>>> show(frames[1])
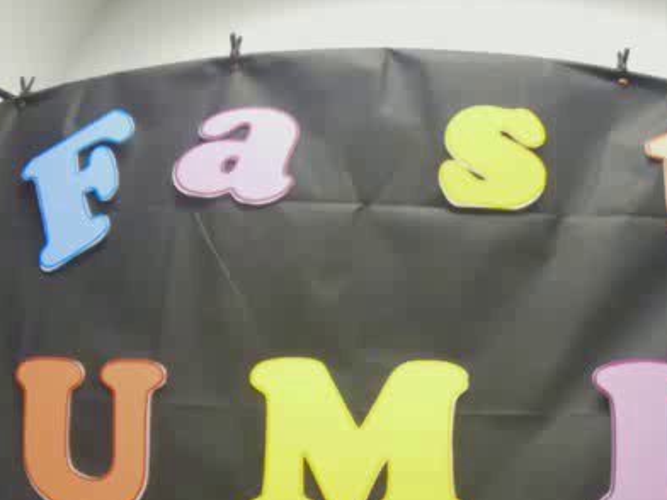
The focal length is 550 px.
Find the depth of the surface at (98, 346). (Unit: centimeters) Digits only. 94.0
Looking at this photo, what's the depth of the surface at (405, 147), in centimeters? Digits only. 100.2
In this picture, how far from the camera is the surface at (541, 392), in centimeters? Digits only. 77.8
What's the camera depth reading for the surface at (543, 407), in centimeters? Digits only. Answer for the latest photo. 76.8
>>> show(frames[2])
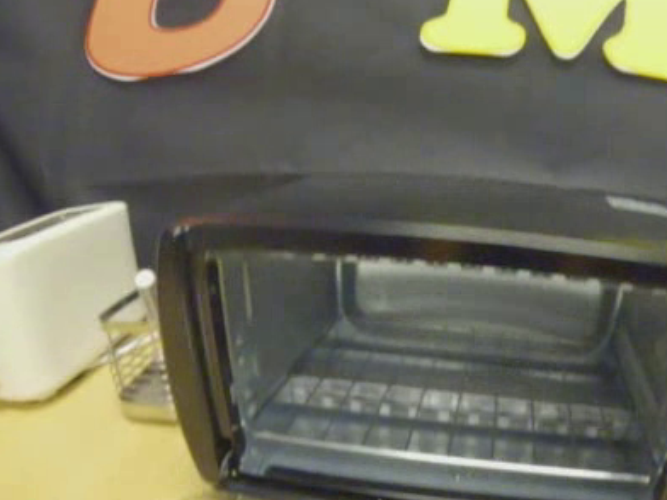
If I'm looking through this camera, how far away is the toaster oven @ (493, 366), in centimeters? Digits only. 40.8
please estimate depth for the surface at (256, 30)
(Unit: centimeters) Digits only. 63.6
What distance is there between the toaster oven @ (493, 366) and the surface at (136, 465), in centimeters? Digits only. 29.3
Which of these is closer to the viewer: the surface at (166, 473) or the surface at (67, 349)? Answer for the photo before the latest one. surface at (166, 473)
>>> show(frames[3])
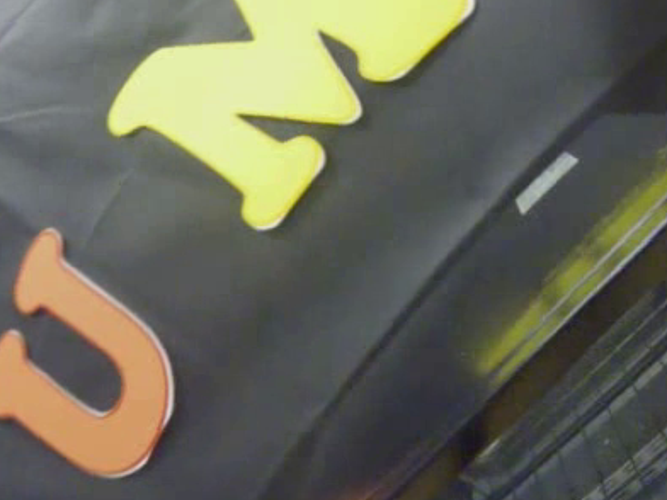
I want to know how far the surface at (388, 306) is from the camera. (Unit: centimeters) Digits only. 58.2
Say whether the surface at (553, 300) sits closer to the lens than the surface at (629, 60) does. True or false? True.
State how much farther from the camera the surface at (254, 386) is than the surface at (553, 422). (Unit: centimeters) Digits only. 24.7
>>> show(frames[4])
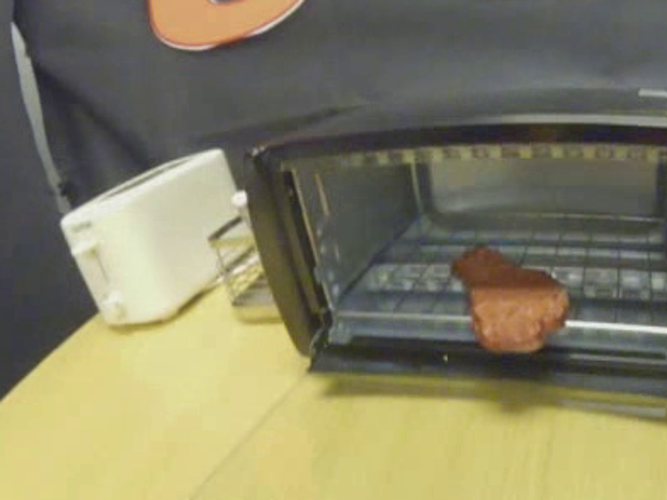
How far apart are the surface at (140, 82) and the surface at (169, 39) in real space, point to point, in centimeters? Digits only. 9.3
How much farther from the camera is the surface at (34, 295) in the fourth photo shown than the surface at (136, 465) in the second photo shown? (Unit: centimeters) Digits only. 44.1
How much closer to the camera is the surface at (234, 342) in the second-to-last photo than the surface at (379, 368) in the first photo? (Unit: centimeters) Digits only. 22.1
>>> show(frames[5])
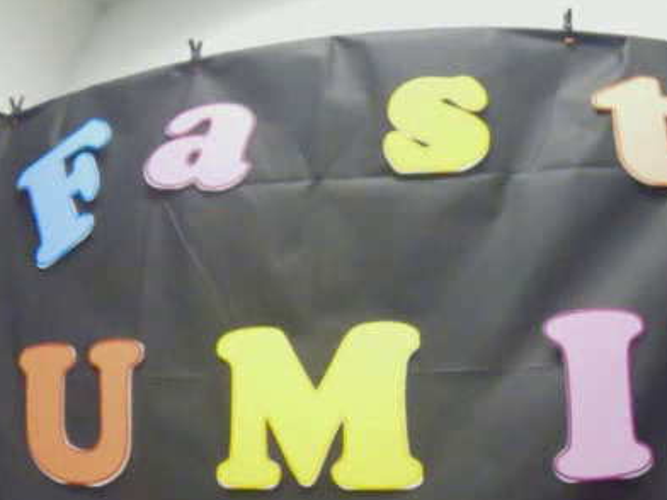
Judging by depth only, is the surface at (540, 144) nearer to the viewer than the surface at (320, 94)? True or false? True.
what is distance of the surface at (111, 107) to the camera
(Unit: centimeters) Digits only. 126.2
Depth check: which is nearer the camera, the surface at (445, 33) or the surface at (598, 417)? surface at (598, 417)
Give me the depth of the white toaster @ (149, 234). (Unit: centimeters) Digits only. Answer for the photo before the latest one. 58.3
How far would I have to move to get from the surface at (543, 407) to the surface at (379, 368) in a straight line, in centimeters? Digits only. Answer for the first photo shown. 26.9
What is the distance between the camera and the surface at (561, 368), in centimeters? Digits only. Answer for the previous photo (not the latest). 31.7
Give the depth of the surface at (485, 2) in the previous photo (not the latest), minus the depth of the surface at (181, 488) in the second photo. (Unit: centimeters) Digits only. 27.5
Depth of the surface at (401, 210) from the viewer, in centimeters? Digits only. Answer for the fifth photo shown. 96.1
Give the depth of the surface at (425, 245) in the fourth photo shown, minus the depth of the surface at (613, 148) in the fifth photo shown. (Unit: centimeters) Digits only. -41.0
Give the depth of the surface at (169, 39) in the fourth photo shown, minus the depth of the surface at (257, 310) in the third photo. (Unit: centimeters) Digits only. 16.9
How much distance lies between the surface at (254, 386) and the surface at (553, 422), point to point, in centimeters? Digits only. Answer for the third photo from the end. 36.4
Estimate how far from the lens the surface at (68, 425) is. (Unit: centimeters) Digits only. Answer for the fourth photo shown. 45.4
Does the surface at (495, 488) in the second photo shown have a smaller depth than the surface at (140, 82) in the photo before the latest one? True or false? True.
